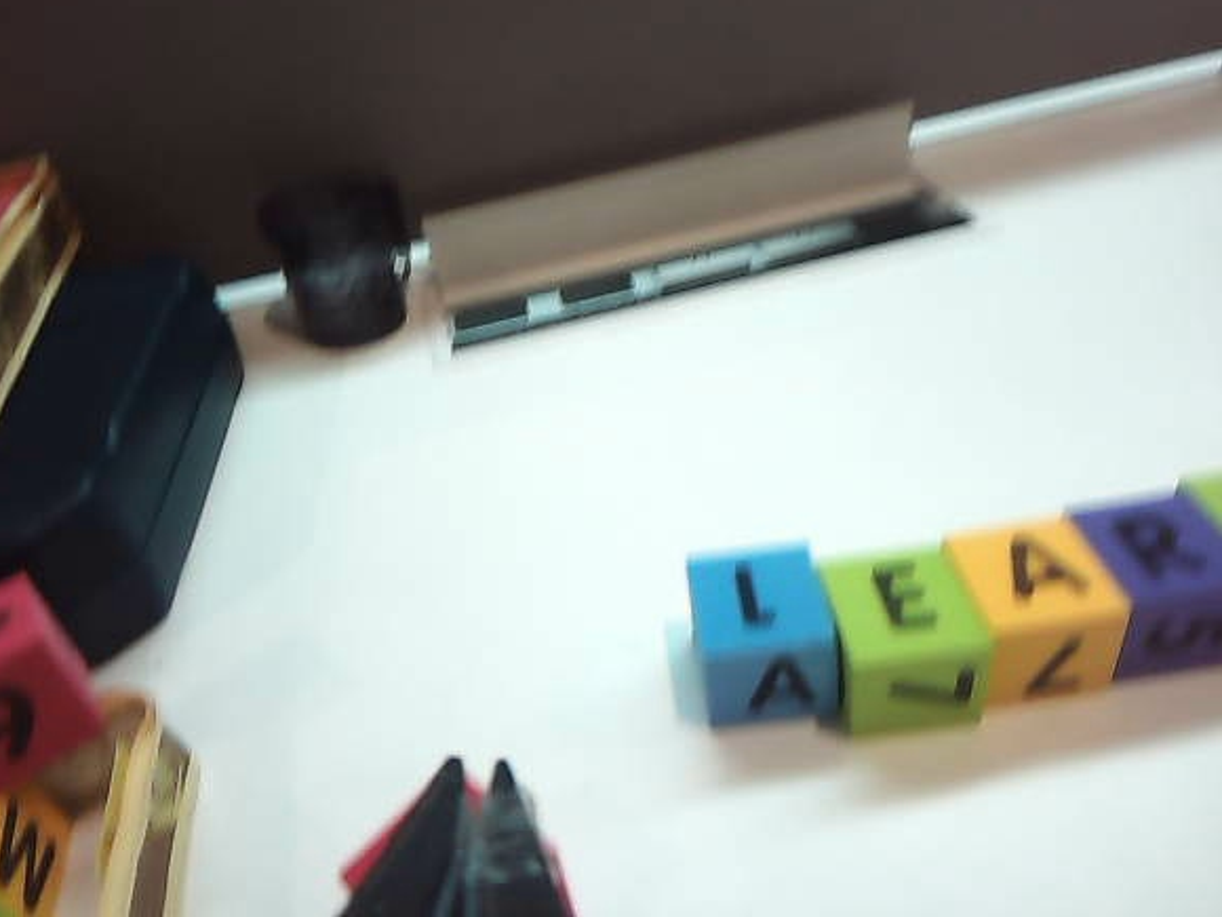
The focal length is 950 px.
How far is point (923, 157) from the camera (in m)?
0.758
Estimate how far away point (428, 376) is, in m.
0.625
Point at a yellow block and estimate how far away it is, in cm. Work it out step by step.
Location: (1052, 606)
Opposite edges: (1024, 526), (1070, 693)
Span in pixels = √((1070 − 1024)² + (693 − 526)²) = 173 px
Real span ≈ 6.4 cm
Depth = focal length × real span ÷ span in pixels = 950 × 6.4 ÷ 173 = 35.1 cm
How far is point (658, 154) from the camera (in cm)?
71.4
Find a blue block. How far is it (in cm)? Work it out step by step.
Location: (763, 620)
Opposite edges: (755, 551), (774, 718)
Span in pixels = √((774 − 755)² + (718 − 551)²) = 168 px
Real span ≈ 6.4 cm
Depth = focal length × real span ÷ span in pixels = 950 × 6.4 ÷ 168 = 36.2 cm
